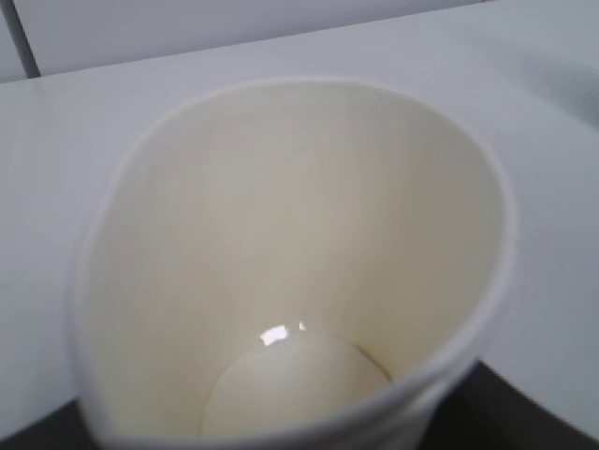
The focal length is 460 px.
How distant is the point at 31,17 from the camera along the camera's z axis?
0.925 ft

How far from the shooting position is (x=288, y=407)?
0.132m

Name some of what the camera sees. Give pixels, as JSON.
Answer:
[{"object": "cup", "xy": [299, 233]}]

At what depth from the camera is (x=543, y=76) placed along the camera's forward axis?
0.288 meters

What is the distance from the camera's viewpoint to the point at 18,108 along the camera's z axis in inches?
10.38

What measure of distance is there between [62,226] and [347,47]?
8.98 inches

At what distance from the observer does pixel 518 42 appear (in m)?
0.331

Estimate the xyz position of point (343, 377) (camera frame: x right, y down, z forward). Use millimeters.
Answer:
(13, 50, 139)

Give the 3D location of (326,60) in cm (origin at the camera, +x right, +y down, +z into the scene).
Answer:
(1.8, -10.1, 31.2)

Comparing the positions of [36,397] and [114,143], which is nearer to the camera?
[36,397]

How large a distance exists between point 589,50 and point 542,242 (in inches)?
8.53

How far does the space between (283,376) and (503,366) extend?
6.5cm

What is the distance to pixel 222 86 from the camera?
0.925 ft

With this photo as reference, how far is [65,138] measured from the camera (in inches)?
9.37

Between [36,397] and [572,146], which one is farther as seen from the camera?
[572,146]

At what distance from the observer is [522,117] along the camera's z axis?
25.0 centimetres

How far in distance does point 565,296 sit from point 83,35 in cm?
30.5

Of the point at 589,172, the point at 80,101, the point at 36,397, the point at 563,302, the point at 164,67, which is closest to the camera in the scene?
the point at 36,397
